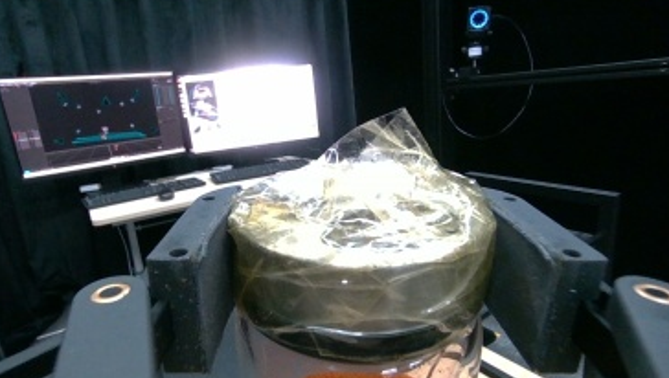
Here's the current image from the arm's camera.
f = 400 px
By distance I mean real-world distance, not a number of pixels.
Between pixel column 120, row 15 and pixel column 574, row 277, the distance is 2.27 metres.
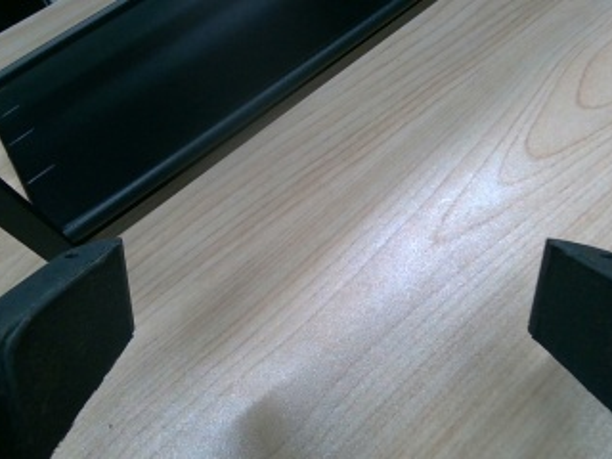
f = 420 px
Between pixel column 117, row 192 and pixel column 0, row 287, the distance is 0.06 metres.
